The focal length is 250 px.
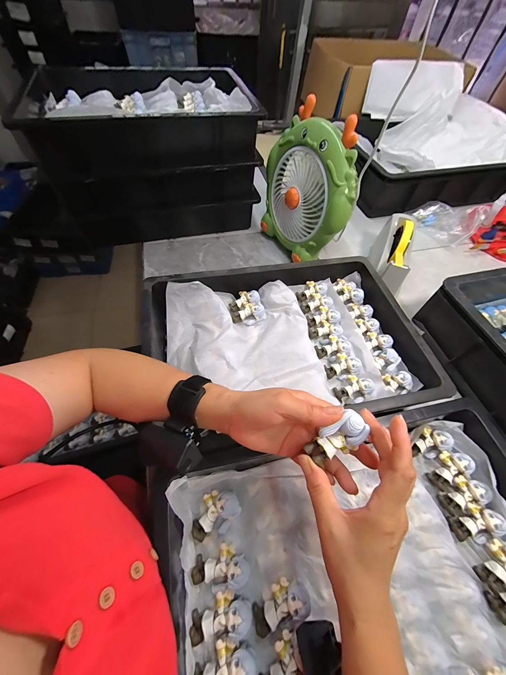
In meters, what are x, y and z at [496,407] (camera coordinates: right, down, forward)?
(0.395, 0.113, 0.413)

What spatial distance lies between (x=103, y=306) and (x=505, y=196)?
2073 mm

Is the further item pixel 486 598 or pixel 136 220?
pixel 136 220

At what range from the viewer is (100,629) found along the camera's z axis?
0.177 m

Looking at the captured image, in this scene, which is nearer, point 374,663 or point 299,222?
point 374,663

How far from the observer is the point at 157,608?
205mm

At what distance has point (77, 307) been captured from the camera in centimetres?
182.4

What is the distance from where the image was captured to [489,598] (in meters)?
0.299

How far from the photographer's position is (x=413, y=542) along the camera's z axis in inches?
12.64

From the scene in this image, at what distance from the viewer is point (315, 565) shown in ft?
1.003

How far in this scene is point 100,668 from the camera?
16.4 centimetres

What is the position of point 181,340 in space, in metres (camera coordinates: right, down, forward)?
(-0.127, 0.006, 0.454)

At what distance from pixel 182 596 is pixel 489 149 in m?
1.239

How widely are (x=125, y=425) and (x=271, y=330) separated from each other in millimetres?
615

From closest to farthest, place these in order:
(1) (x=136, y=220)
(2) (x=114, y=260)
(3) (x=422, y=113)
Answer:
(1) (x=136, y=220)
(3) (x=422, y=113)
(2) (x=114, y=260)

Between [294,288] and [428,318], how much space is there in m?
0.271

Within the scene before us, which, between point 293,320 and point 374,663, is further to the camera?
point 293,320

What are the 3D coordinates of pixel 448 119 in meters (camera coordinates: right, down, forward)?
(0.637, -0.707, 0.827)

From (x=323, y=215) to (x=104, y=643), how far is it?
0.599m

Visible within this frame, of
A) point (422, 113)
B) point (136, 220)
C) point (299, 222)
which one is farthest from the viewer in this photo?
point (422, 113)

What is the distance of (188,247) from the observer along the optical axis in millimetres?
675

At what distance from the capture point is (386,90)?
0.805 metres

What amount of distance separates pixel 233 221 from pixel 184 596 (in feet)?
2.368
